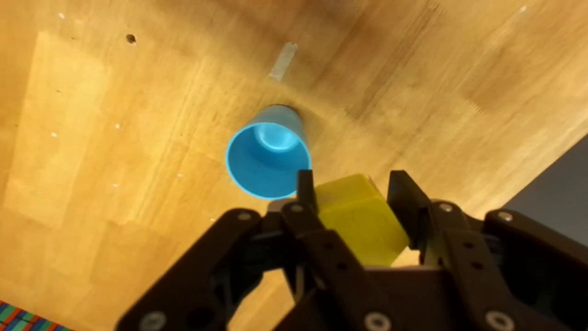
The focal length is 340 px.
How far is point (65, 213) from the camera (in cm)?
46.5
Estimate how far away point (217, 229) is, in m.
0.110
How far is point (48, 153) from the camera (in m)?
0.420
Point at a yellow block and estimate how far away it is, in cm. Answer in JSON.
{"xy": [360, 222], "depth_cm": 14.2}
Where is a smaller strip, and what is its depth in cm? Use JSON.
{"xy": [283, 60], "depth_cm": 34.4}
